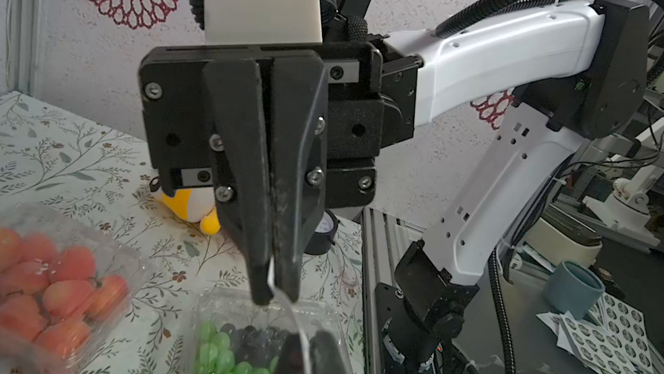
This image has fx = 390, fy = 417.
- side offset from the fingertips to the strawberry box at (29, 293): 26.2cm to the left
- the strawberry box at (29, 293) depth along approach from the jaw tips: 19.1cm
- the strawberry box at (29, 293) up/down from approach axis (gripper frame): 19.6cm down
